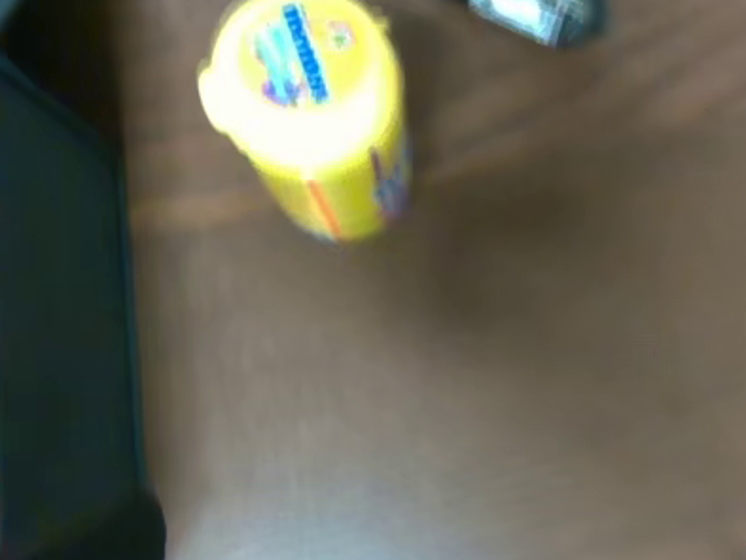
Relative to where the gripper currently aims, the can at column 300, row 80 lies 0.045m to the left and 0.057m up.
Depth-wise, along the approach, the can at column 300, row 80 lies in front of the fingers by 0.111m.
